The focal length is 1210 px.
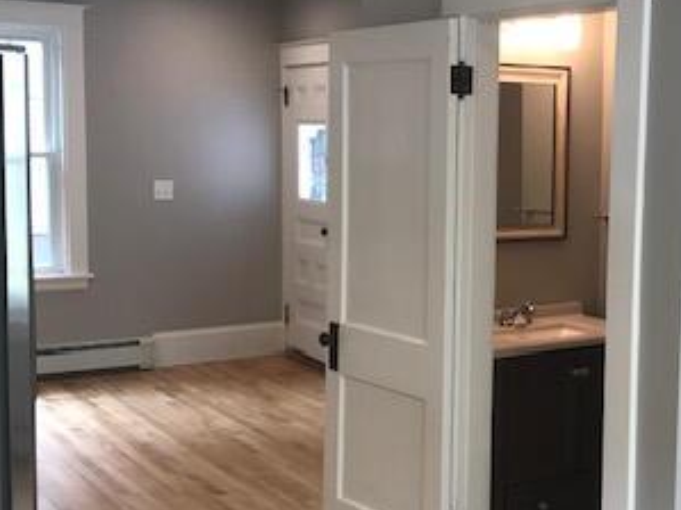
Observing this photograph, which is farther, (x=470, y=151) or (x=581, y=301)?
(x=581, y=301)

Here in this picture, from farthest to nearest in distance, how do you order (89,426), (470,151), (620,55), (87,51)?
(87,51) → (89,426) → (470,151) → (620,55)

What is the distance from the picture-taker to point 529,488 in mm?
4193

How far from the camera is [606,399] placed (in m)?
3.20

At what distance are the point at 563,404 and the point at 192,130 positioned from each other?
435cm

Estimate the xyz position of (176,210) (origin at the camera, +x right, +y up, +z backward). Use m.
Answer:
(-1.05, 0.29, -8.03)

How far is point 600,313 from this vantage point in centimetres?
494

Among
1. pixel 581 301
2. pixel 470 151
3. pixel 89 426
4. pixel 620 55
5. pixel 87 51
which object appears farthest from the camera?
pixel 87 51

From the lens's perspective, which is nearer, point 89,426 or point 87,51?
point 89,426

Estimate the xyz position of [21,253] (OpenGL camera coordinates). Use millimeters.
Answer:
(-582, 2, -2309)

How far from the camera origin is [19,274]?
90.6 inches

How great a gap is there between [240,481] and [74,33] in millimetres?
3386

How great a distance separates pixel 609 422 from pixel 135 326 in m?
5.18

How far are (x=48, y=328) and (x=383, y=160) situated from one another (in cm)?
416

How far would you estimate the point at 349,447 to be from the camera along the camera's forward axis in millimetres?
4343

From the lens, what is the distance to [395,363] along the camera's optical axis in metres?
4.08

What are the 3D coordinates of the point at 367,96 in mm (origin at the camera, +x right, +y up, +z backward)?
(96, 541, -4150)

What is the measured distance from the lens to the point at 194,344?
26.6ft

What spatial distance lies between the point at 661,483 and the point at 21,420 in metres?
1.62

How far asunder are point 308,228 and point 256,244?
0.46 m

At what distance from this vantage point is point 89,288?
7783 millimetres

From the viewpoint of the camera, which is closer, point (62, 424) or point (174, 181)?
point (62, 424)

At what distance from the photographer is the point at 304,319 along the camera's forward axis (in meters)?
8.14
